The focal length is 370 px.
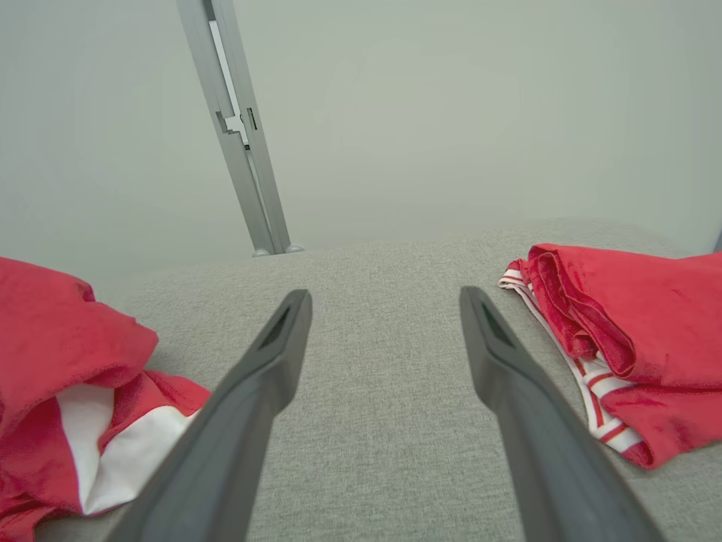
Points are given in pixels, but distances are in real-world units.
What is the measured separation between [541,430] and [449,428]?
0.544 feet

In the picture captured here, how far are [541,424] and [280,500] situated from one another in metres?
0.17

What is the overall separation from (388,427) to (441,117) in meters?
0.57

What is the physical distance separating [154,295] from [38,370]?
205mm

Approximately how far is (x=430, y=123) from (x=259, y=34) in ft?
1.03

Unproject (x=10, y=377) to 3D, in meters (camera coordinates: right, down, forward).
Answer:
(-0.178, 0.054, 0.187)

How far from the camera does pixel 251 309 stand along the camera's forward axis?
34.3 centimetres

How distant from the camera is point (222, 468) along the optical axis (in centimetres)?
6.1

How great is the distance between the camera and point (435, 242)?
429mm

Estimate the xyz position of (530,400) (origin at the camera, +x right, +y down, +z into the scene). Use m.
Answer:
(0.033, 0.025, 0.071)

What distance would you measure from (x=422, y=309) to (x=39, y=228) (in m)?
0.81

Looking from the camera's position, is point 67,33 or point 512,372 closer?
point 512,372

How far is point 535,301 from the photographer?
11.73 inches

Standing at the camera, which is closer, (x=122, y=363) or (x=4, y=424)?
(x=4, y=424)

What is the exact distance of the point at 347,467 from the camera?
20.4 centimetres

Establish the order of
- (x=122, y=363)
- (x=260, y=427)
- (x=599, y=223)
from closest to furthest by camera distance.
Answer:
(x=260, y=427)
(x=122, y=363)
(x=599, y=223)

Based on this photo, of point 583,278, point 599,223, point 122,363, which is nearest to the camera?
point 122,363

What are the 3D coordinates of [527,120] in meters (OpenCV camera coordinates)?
(0.298, -0.269, 0.650)

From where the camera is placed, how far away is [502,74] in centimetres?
61.3

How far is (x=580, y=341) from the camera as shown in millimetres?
233

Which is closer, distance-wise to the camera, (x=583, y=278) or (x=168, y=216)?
(x=583, y=278)

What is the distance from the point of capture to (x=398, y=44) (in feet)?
1.93

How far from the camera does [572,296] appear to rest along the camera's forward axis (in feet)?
0.83
